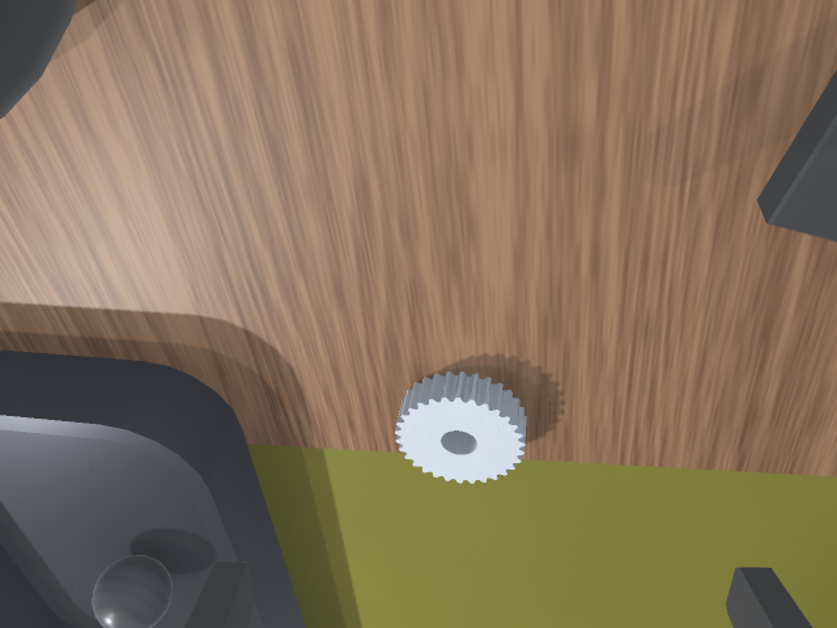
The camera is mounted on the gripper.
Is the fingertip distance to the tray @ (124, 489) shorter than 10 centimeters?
No
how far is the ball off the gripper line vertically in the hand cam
13.8 centimeters down in the wrist view.
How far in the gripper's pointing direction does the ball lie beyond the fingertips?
11.8 centimeters in the pointing direction.
